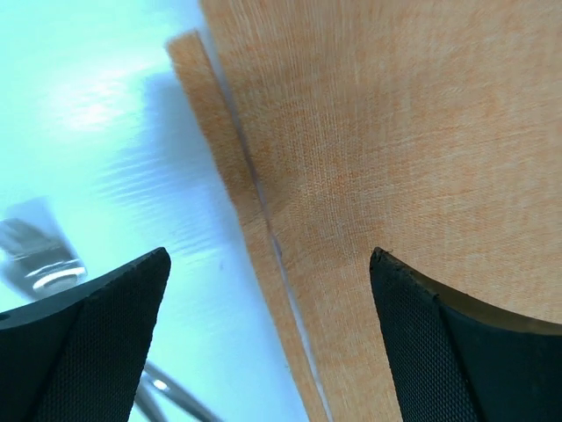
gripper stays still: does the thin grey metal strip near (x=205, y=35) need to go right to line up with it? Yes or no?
yes
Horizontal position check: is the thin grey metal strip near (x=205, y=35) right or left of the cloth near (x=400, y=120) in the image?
left
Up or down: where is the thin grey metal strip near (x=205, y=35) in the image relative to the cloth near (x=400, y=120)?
up
